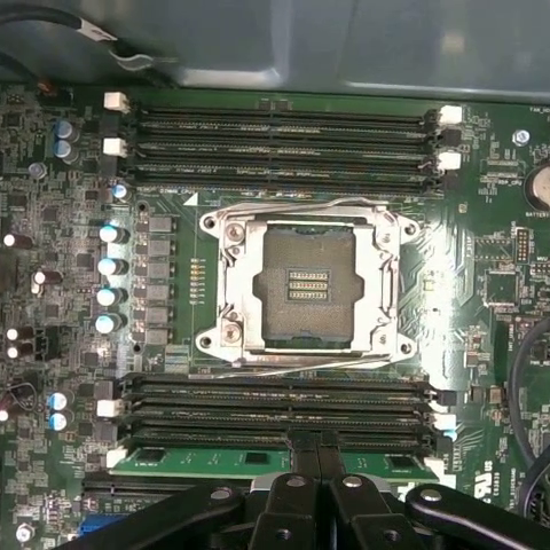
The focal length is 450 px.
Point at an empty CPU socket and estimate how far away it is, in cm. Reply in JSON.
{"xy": [311, 282], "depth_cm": 21.2}
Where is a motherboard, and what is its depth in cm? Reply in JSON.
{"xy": [478, 265], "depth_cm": 21.6}
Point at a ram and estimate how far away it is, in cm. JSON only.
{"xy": [213, 463], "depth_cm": 19.4}
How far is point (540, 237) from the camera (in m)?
0.217
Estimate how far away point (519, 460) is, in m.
0.216
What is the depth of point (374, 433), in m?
0.212
